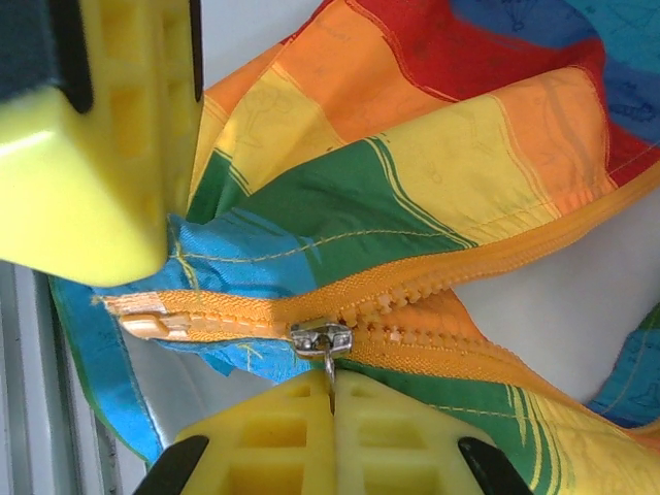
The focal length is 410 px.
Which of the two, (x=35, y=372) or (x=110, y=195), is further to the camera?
(x=35, y=372)

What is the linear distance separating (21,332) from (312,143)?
17.8cm

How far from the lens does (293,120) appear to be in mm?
225

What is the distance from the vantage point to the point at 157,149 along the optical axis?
70 mm

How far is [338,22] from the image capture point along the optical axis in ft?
0.765

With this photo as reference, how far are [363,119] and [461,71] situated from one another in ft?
0.236

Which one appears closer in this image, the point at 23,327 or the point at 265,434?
the point at 265,434

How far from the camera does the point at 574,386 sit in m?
0.195

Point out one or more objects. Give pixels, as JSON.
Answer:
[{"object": "orange zipper", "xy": [413, 276]}]

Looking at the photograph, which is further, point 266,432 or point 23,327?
point 23,327

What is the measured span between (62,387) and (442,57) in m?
0.279

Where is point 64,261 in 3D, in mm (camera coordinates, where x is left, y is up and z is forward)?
(43, -2, 65)

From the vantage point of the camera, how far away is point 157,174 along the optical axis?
0.070 meters

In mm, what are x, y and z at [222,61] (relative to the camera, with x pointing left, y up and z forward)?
(67, 117, 254)

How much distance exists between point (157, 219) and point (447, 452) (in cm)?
6.0

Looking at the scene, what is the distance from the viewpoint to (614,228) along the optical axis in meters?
0.221

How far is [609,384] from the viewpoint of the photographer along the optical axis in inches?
7.64

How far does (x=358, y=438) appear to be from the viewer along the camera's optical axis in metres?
0.064
